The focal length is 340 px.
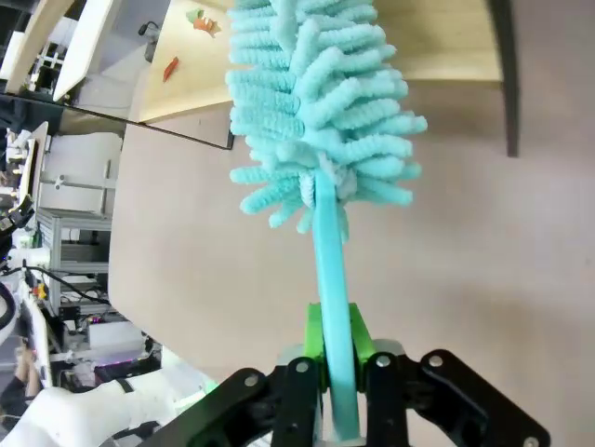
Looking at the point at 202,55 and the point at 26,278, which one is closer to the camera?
the point at 202,55

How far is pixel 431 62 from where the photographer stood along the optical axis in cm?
17.3

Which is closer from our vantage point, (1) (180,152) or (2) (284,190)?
(2) (284,190)

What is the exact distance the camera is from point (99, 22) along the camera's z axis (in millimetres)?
1087

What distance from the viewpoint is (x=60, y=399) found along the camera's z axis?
46.9cm

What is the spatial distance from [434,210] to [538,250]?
114mm

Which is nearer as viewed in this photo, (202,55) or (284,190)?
(284,190)

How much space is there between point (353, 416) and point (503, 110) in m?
0.314

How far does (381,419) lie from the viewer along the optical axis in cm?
8.1

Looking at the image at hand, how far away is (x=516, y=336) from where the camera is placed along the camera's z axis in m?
0.263

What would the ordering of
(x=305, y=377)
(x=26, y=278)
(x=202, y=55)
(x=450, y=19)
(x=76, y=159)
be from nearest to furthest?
1. (x=305, y=377)
2. (x=450, y=19)
3. (x=202, y=55)
4. (x=26, y=278)
5. (x=76, y=159)

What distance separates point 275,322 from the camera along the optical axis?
17.15 inches

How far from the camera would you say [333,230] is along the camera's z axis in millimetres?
125

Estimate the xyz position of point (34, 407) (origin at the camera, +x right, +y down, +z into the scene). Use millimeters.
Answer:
(-503, 345, 461)

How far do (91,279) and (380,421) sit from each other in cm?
235.8

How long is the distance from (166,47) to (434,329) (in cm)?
44.6

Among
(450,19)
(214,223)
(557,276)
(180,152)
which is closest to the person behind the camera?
(450,19)

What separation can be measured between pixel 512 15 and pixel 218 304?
555mm

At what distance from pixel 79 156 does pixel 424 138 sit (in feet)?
12.146

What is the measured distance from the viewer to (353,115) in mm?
127

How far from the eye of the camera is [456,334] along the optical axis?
0.985 ft

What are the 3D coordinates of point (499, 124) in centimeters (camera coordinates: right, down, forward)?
(20.7, -10.6, 27.8)

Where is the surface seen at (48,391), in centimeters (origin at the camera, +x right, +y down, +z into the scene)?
(-48.5, 32.0, 50.0)
